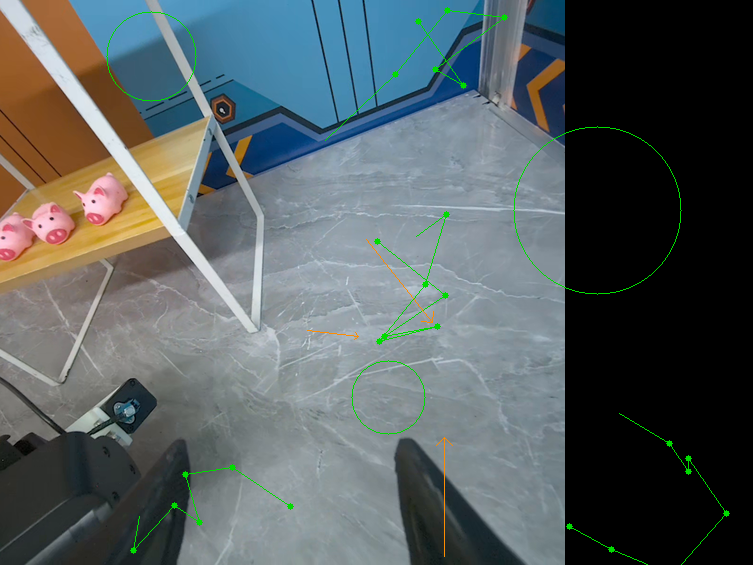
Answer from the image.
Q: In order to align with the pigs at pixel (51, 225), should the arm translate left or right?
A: left
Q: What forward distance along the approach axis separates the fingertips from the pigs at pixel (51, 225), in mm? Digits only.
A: 216
